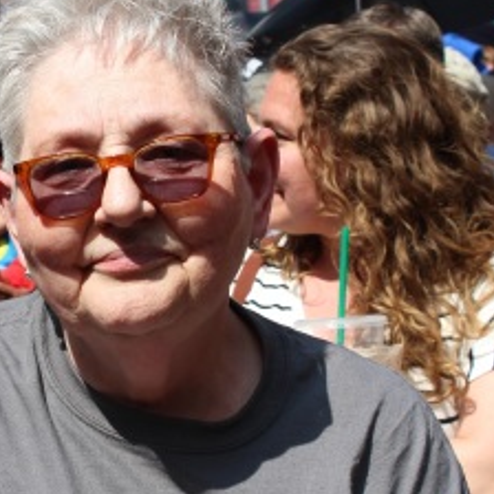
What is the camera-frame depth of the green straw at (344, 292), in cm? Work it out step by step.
Edges: (345, 225), (341, 344)
True size across the view ~ 24.1 cm
Apparent size = sqrt((345 - 341)**2 + (344 - 225)**2) = 119 px
Focal length ~ 1430 px
Distance = focal length * true size / apparent size = 1430 * 24.1 / 119 = 289.6 cm
